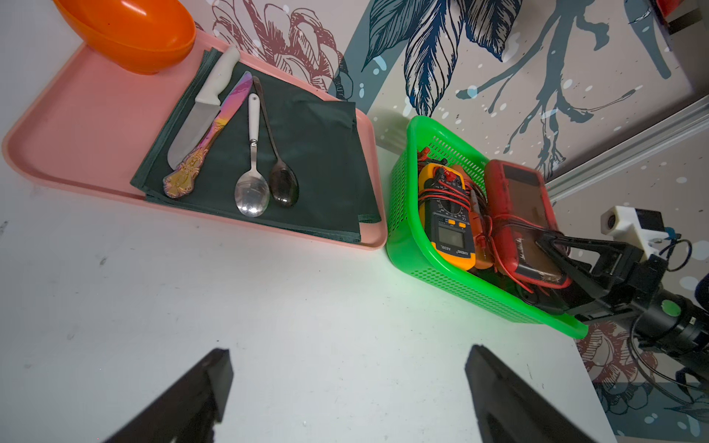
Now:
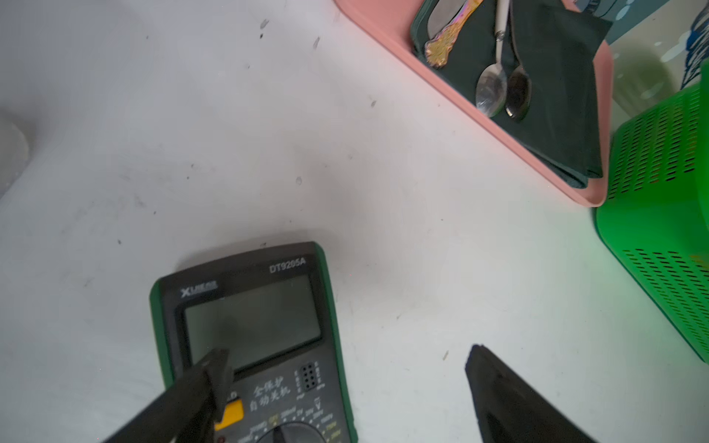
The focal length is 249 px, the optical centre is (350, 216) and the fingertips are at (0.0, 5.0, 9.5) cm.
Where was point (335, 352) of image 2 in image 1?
out of view
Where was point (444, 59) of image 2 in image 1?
[189, 186]
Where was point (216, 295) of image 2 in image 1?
out of view
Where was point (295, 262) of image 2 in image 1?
out of view
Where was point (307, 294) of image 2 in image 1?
out of view
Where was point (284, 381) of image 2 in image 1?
out of view
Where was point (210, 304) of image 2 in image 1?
out of view
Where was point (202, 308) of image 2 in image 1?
out of view
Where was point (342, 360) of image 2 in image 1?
out of view
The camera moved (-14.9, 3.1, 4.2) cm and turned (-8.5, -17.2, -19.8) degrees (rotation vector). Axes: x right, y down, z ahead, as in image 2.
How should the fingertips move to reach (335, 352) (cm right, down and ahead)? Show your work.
Same point in image 1: out of view, so can't triangulate
Estimated depth ~ 14.0 cm
Right of the camera ~ -0.8 cm
Down from the camera ~ 7.1 cm
Offset = (right, down, depth) - fingertips = (-0.8, 7.1, 14.0) - (0.0, 5.0, 9.5) = (-0.8, 2.1, 4.5) cm
Between the fingers? no
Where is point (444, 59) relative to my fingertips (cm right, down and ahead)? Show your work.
Same point in image 1: (189, 186)
Lens distortion: small
With the camera's turn undone = (189, 186) rotated by (8.5, 17.2, 19.8) degrees = (298, 117)
Disparity in x = 298 - 444 = -146 px
Pixels from centre = 298 - 350 = -52 px
Depth = (focal length * move right - pixels from centre * move ahead) / disparity = (249 * (-14.9) - (-52) * 4.2) / (-146) = (-3710.1 - (-218.4)) / (-146) = -3491.7 / (-146) = 23.9 cm
Right of the camera ~ 9.1 cm
Down from the camera ~ -14.2 cm
Offset = (right, down, depth) - fingertips = (9.1, -14.2, 23.9) - (0.0, 5.0, 9.5) = (9.1, -19.2, 14.4) cm
Between the fingers? no
